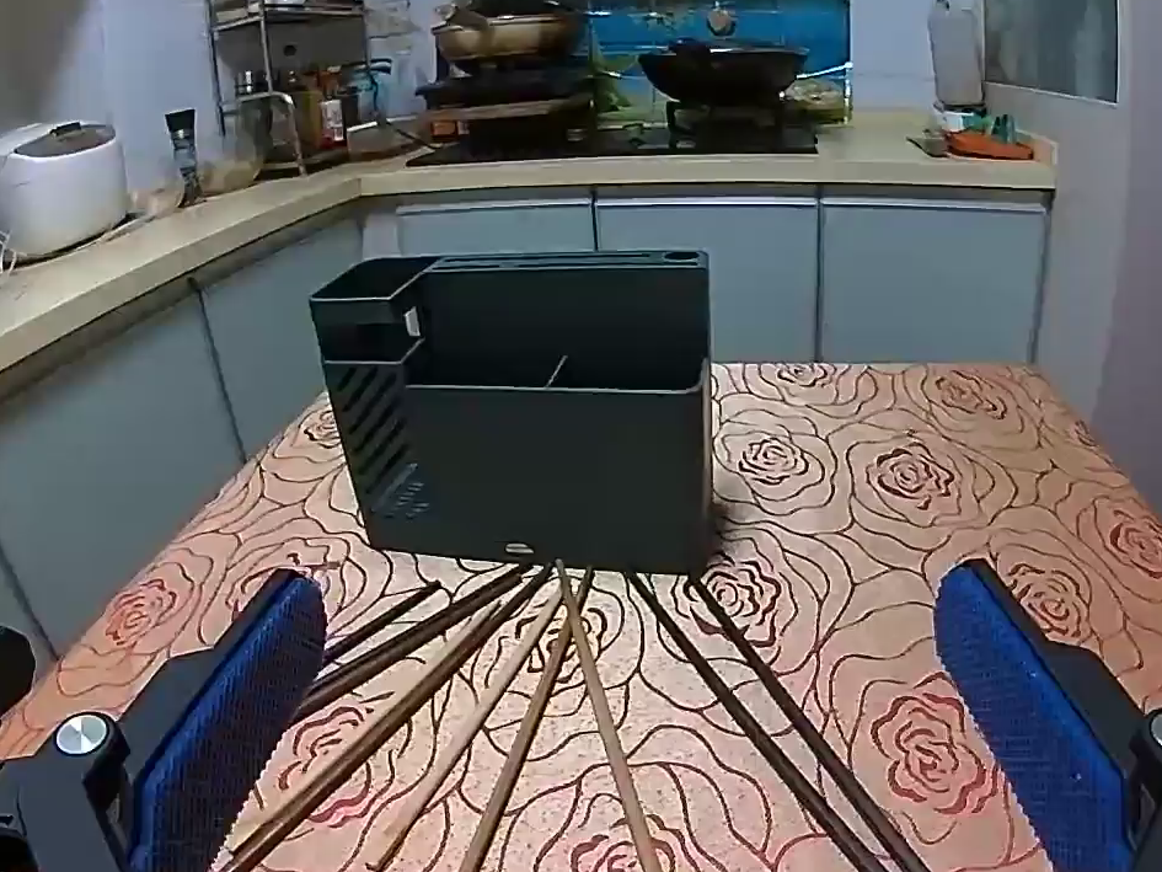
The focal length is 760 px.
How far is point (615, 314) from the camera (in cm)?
39.8
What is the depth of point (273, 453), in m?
0.561
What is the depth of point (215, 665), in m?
0.080
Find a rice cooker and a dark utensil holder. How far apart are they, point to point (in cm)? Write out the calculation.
Rice cooker: pixel (46, 188), depth ≈ 87.8 cm
Dark utensil holder: pixel (524, 405), depth ≈ 37.8 cm
Gap in the image plane ≈ 88.8 cm
Depth gap = 87.8 - 37.8 = 50.0 cm
Straight-line distance = √(gap in the image plane² + depth gap²) = √(88.8² + 50.0²) = 101.9 cm
